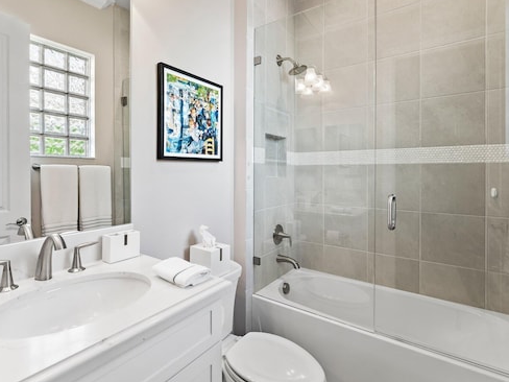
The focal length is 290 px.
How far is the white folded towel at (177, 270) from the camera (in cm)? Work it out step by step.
Opposite edges: (155, 264), (204, 281)
Real span ≈ 16.6 cm
Span in the image = √((204 - 155)² + (281 - 264)²) = 52 px
Distance from the camera = focal length · real span / span in the image = 290 · 16.6 / 52 = 92.6 cm
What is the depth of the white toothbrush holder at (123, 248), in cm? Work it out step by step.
Opposite edges: (101, 246), (140, 246)
Real span ≈ 15.5 cm
Span in the image = 140 - 101 = 39 px
Distance from the camera = focal length · real span / span in the image = 290 · 15.5 / 39 = 115.3 cm
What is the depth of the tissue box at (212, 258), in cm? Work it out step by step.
Opposite edges: (189, 259), (230, 259)
Real span ≈ 21.9 cm
Span in the image = 230 - 189 = 41 px
Distance from the camera = focal length · real span / span in the image = 290 · 21.9 / 41 = 154.9 cm
